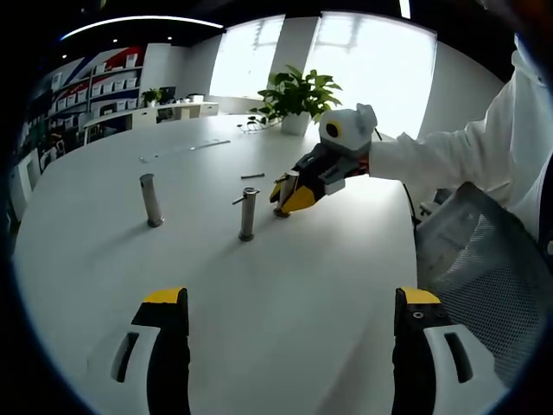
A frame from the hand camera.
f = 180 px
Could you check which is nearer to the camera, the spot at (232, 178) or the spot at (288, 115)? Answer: the spot at (232, 178)
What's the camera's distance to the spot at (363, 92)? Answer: about 1911 mm
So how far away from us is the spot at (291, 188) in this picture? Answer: about 240 mm
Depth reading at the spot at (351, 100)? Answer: about 2050 mm
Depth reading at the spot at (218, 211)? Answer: about 242 mm
